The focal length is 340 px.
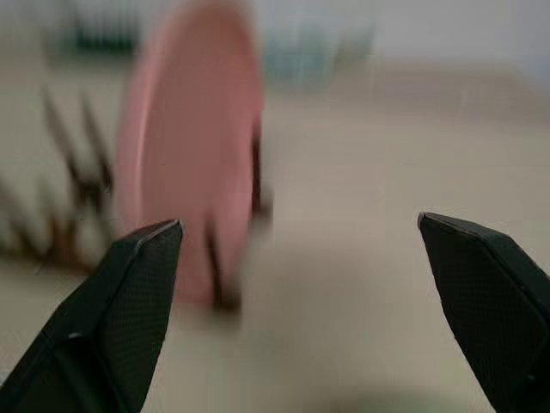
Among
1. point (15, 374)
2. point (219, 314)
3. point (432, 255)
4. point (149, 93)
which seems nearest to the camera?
point (15, 374)

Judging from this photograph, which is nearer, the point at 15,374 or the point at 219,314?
the point at 15,374

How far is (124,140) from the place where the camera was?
0.440 feet

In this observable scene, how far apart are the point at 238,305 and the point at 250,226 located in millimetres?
78

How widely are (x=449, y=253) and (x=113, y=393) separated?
0.081 m

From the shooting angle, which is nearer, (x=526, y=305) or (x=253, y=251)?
(x=526, y=305)

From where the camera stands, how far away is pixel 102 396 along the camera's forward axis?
61 mm

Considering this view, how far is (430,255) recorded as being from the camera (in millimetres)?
96

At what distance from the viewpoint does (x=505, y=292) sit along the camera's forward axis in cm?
6.5

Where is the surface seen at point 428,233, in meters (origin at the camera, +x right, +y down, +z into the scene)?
(0.045, 0.008, 0.097)

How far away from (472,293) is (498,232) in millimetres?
15

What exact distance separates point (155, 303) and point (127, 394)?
2.0 centimetres

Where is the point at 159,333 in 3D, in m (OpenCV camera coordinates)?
(-0.027, 0.031, 0.081)

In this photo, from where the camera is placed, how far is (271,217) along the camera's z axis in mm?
310

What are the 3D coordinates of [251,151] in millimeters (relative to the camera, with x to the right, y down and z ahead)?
(-17, -47, 286)

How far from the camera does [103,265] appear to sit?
69 mm

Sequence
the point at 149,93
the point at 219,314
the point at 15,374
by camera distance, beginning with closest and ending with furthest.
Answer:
the point at 15,374, the point at 149,93, the point at 219,314

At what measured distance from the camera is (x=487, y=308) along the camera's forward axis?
2.76 inches

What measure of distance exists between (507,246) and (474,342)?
0.023 m

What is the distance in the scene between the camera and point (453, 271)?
0.083 metres

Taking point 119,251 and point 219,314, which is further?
point 219,314

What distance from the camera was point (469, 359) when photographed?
77 millimetres
